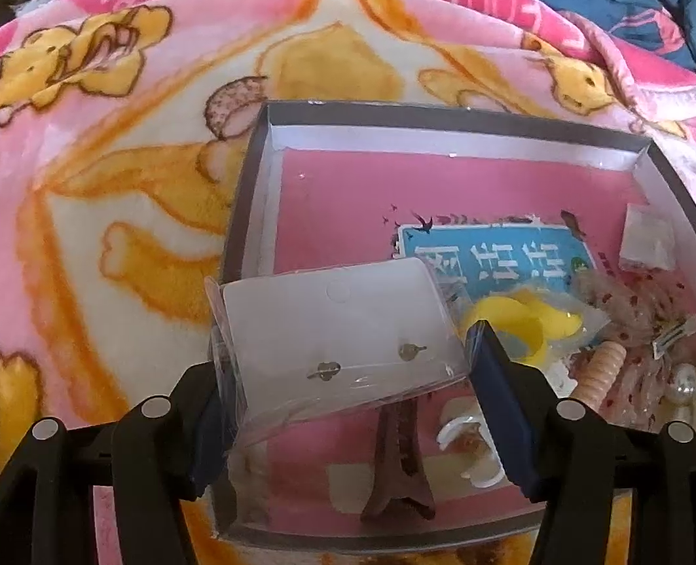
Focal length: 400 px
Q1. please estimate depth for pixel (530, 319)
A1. 0.158 metres

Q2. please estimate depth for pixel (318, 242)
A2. 0.217 metres

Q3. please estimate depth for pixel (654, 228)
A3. 0.222 metres

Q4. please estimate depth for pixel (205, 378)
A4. 0.092 metres

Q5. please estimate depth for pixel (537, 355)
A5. 0.150 metres

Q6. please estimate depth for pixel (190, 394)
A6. 0.086 metres

